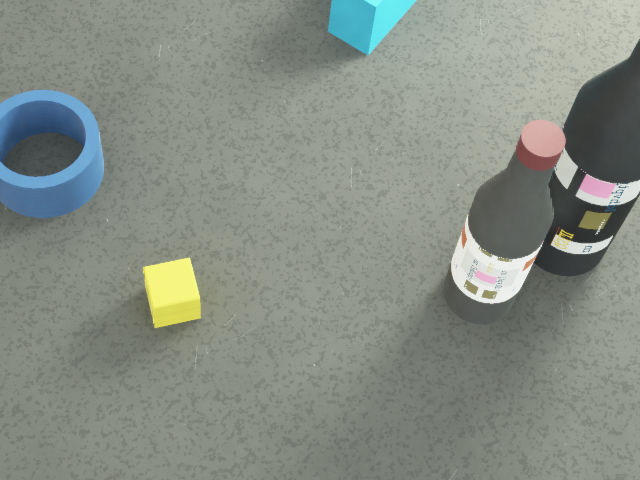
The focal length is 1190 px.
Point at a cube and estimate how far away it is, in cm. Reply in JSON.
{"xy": [172, 292], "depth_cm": 93.7}
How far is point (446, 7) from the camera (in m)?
1.147
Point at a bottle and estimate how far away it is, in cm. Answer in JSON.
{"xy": [505, 229], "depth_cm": 85.8}
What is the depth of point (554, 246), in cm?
97.9
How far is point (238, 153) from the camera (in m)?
1.049
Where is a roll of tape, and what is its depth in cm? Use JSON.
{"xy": [64, 184], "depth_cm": 96.9}
